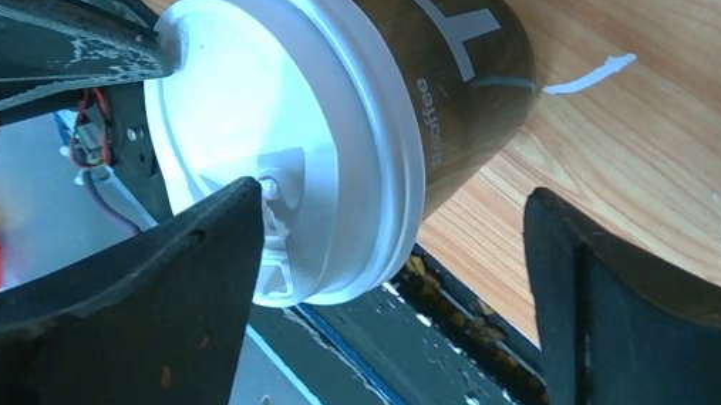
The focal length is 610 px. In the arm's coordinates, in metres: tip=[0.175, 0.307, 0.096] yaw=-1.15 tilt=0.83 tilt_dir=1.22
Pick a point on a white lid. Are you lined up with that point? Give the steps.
White lid: at (282, 108)
Where the gripper would land if lowered straight down: (391, 192)
Offset right in the image ≈ -0.010 m
Offset up in the image ≈ 0.026 m
Image right, in the arm's axes = (cos(yaw), sin(yaw)) = (cos(-1.15), sin(-1.15)) = (0.408, -0.913)
Image up, in the arm's axes = (-sin(yaw), cos(yaw)) = (0.913, 0.408)
Move = offset right * image right + offset up * image up = -0.010 * (0.408, -0.913) + 0.026 * (0.913, 0.408) = (0.020, 0.020) m
Goal = tip + move = (0.175, 0.307) + (0.020, 0.020) = (0.195, 0.327) m
Length of the move = sqrt(0.020^2 + 0.020^2) = 0.028 m
Lined up (within 0.02 m)? 0.028 >= 0.02, so no
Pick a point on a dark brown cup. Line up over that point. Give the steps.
Dark brown cup: at (450, 26)
Where the gripper would land if lowered straight down: (391, 192)
Offset right in the image ≈ -0.005 m, ignoring height (the point only appears right of the landing spot because of the viewpoint)
Offset up in the image ≈ 0.036 m
Image right, in the arm's axes = (cos(yaw), sin(yaw)) = (cos(-1.15), sin(-1.15)) = (0.408, -0.913)
Image up, in the arm's axes = (-sin(yaw), cos(yaw)) = (0.913, 0.408)
Move = offset right * image right + offset up * image up = -0.005 * (0.408, -0.913) + 0.036 * (0.913, 0.408) = (0.031, 0.019) m
Goal = tip + move = (0.175, 0.307) + (0.031, 0.019) = (0.206, 0.326) m
Length of the move = sqrt(0.031^2 + 0.019^2) = 0.036 m
Lined up already (within 0.02 m)? 0.036 >= 0.02, so no
